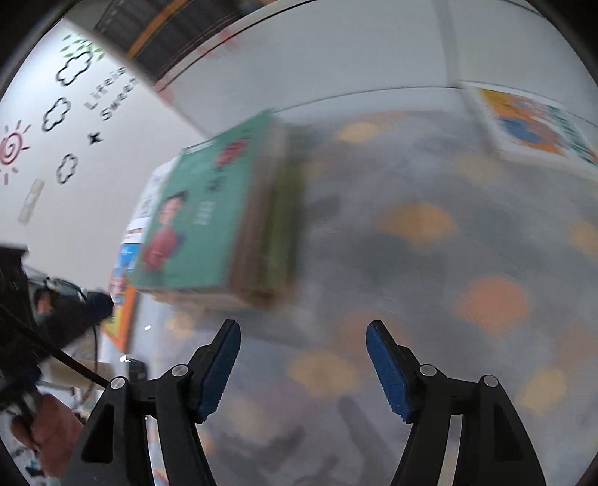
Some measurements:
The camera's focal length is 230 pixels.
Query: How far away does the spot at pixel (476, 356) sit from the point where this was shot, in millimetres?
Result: Roughly 114 millimetres
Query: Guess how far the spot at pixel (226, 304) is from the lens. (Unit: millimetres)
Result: Roughly 194 millimetres
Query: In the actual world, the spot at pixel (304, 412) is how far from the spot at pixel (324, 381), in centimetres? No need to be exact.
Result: Roughly 3 centimetres
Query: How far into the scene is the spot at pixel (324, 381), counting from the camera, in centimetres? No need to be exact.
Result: Roughly 16 centimetres
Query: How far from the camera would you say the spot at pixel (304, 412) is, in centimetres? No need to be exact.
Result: Roughly 15 centimetres
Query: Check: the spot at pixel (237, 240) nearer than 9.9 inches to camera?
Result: Yep
